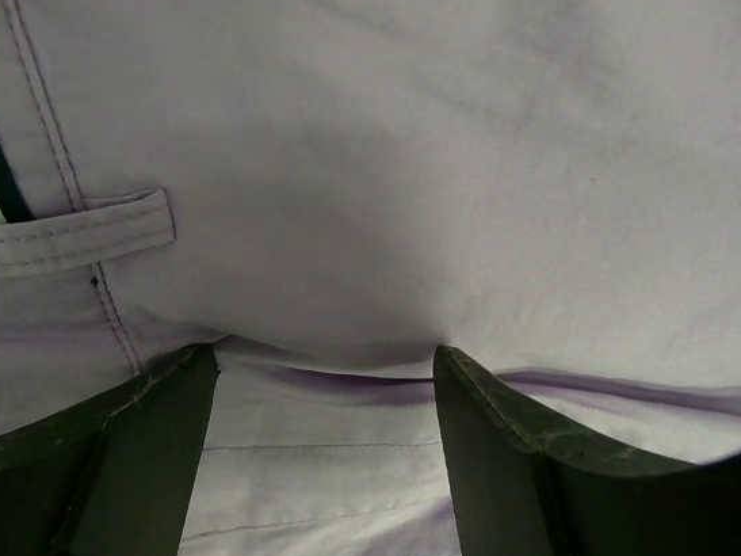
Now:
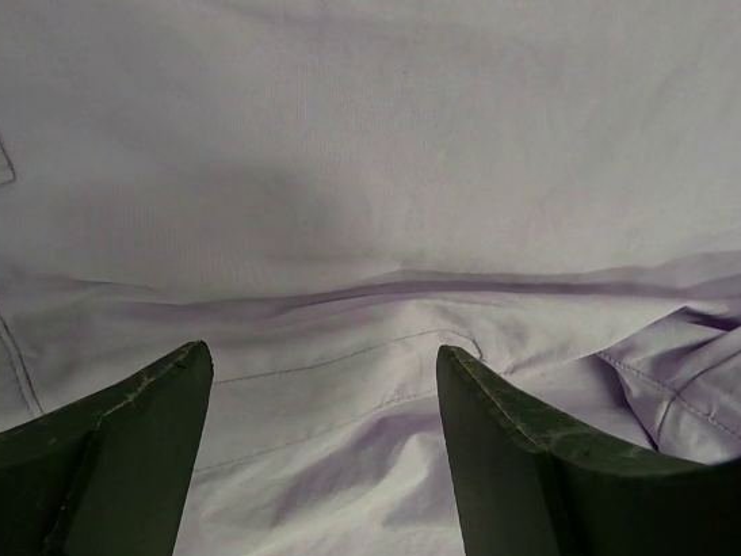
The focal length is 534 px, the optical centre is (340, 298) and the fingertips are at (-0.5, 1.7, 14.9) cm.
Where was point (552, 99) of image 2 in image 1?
[737, 224]
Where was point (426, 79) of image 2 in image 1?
[613, 189]
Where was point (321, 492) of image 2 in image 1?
out of view
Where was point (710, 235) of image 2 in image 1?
out of view
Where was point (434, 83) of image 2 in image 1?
[620, 194]
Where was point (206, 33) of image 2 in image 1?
[401, 117]
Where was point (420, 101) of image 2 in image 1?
[601, 209]
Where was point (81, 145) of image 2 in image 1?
[247, 215]
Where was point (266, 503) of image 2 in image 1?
out of view
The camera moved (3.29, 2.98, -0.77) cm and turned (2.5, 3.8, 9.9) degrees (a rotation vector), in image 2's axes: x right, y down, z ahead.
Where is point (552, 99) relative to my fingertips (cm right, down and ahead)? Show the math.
In image 1: (737, 224)
Lens distortion: small
Corrected for the turn = (737, 224) rotated by (-2.5, -3.8, -9.9) degrees = (667, 190)
Parallax in x = 667 − 552 = 115 px
Pixels from centre = 667 − 340 = 327 px
Depth = (focal length × move right − pixels from centre × move ahead) ÷ parallax = (534 × 3.29 − 327 × (-0.77)) ÷ 115 = (1756.86 − (-251.79)) ÷ 115 = 2008.65 ÷ 115 = 17.5 cm
Right of the camera = (x − centre x) × depth ÷ focal length = (552 − 340) × 17.5 ÷ 534 = 6.9 cm
Down from the camera = (y − centre y) × depth ÷ focal length = (99 − 298) × 17.5 ÷ 534 = -6.5 cm
From the fingertips = (right, down, depth) − fingertips = (6.9, -6.5, 17.5) − (-0.5, 1.7, 14.9) = (7.4, -8.2, 2.6) cm
Between the fingers? no
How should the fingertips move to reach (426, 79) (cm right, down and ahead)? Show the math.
In image 1: (613, 189)
Lens distortion: small
Corrected for the turn = (613, 189) rotated by (-2.5, -3.8, -9.9) degrees = (548, 175)
Parallax in x = 548 − 426 = 122 px
Pixels from centre = 548 − 340 = 208 px
Depth = (focal length × move right − pixels from centre × move ahead) ÷ parallax = (534 × 3.29 − 208 × (-0.77)) ÷ 122 = (1756.86 − (-160.16)) ÷ 122 = 1917.02 ÷ 122 = 15.7 cm
Right of the camera = (x − centre x) × depth ÷ focal length = (426 − 340) × 15.7 ÷ 534 = 2.5 cm
Down from the camera = (y − centre y) × depth ÷ focal length = (79 − 298) × 15.7 ÷ 534 = -6.4 cm
From the fingertips = (right, down, depth) − fingertips = (2.5, -6.4, 15.7) − (-0.5, 1.7, 14.9) = (3.0, -8.1, 0.8) cm
Between the fingers? no
